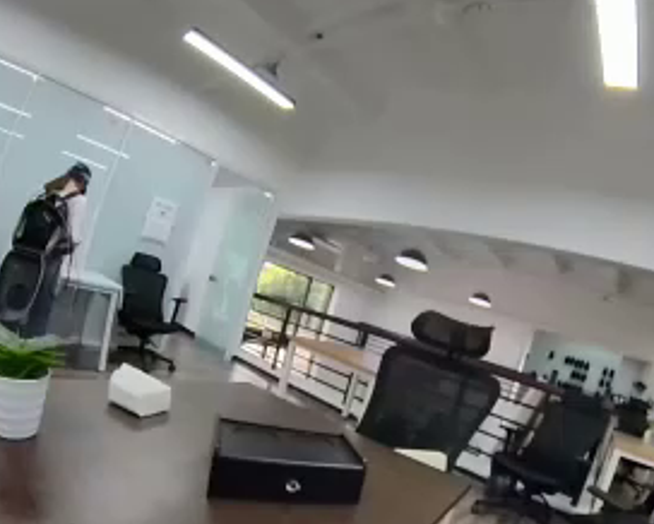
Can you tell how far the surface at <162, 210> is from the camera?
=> 4.27 metres
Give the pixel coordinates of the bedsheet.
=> not in view
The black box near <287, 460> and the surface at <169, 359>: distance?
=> 3.95 metres
